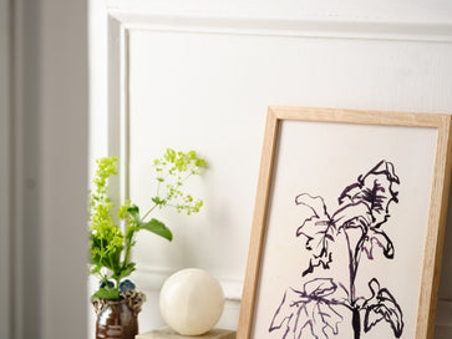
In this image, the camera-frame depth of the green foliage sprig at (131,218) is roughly 62.9 in.
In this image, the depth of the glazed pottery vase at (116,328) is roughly 60.0 in.
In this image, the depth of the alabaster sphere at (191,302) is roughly 57.2 in.
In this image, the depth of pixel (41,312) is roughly 38.1 in.
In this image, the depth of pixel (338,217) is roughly 57.1 in.
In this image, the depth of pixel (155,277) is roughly 62.9 in.
